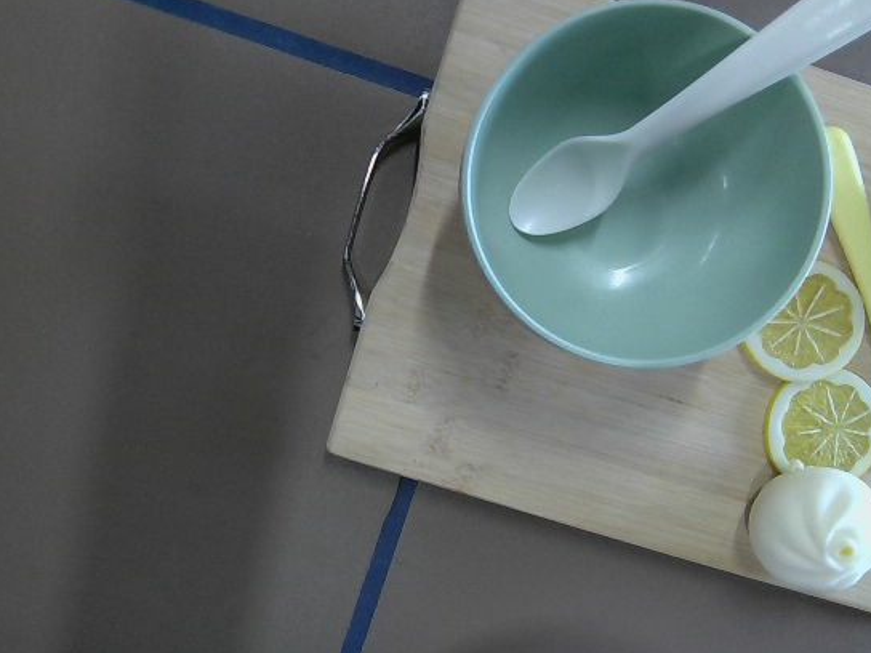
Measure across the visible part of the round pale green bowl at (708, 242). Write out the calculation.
True size ≈ 13.5 cm
Opposite edges: (521, 56), (772, 315)
Apparent size = sqrt((772 - 521)^2 + (315 - 56)^2) = 361 px
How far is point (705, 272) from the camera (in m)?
0.312
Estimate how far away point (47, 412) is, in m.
0.353
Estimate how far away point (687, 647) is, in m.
0.373
